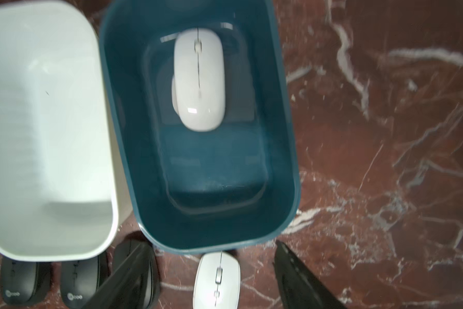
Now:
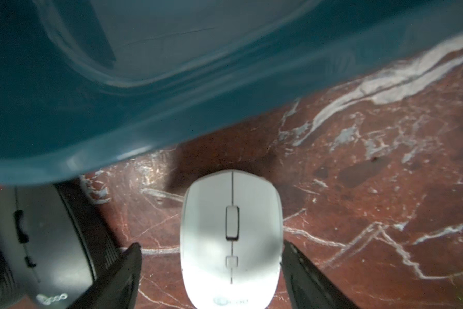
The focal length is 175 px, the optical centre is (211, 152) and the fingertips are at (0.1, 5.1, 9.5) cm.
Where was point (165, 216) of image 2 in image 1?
[187, 267]
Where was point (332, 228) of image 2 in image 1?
[267, 289]
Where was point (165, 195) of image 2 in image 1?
[190, 257]
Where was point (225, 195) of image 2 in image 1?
[217, 262]
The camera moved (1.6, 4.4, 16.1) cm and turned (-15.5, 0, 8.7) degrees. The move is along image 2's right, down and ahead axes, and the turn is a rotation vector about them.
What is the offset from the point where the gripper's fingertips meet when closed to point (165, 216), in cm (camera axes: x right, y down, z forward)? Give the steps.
Match in image 1: (187, 267)
Lens distortion: small
Without the rotation = (187, 267) rotated by (15.5, 0, -8.7) degrees = (202, 210)
Shift in x = 202 − 165 = 37 px
Pixels from centre = 202 − 211 = -9 px
Depth = (focal length × move right − pixels from centre × move ahead) / shift = (175 × 1.6 − (-9) × 16.1) / 37 = (280 − (-144.9)) / 37 = 424.9 / 37 = 11.5 cm
Right of the camera ≈ -3.1 cm
Down from the camera ≈ 3.9 cm
Offset = (right, down, depth) − fingertips = (-3.1, 3.9, 11.5) − (0.1, 5.1, 9.5) = (-3.2, -1.2, 2.0) cm
Between the fingers? no
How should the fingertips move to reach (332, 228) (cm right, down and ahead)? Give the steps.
Match in image 1: (267, 289)
Lens distortion: small
Without the rotation = (267, 289) rotated by (15.5, 0, -8.7) degrees = (273, 217)
Shift in x = 273 − 332 = -59 px
Pixels from centre = 273 − 211 = 62 px
Depth = (focal length × move right − pixels from centre × move ahead) / shift = (175 × 1.6 − 62 × 16.1) / (-59) = (280 − 998.2) / (-59) = -718.2 / (-59) = 12.2 cm
Right of the camera ≈ 8.5 cm
Down from the camera ≈ 5.0 cm
Offset = (right, down, depth) − fingertips = (8.5, 5.0, 12.2) − (0.1, 5.1, 9.5) = (8.4, -0.1, 2.7) cm
Between the fingers? no
